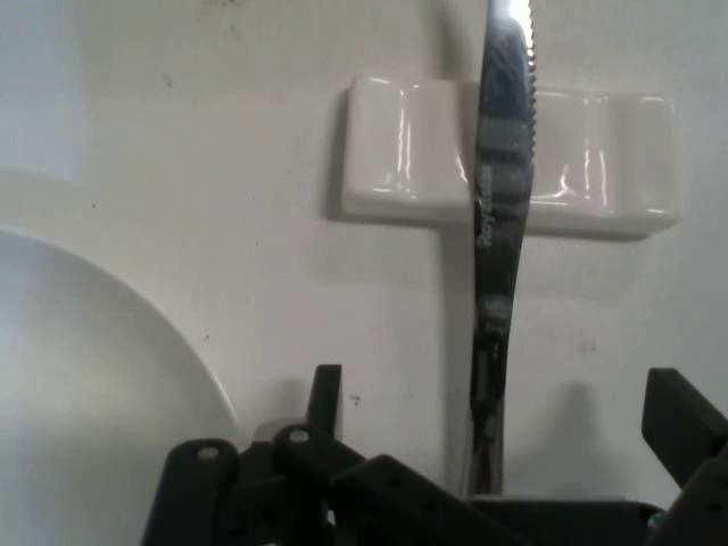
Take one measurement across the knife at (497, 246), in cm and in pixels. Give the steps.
Physical size ≈ 1.3 cm
Edges: (474, 246), (520, 247)
Size in the image = sqrt((520 - 474)^2 + (247 - 246)^2) = 46 px
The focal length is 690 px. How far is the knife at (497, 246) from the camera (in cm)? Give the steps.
Depth = focal length * physical size / size in the image = 690 * 1.3 / 46 = 19.5 cm
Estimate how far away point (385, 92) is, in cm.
21.1
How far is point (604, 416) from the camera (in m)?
0.22
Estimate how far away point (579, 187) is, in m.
0.21
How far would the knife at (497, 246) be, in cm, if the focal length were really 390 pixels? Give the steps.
Depth = focal length * physical size / size in the image = 390 * 1.3 / 46 = 11.0 cm
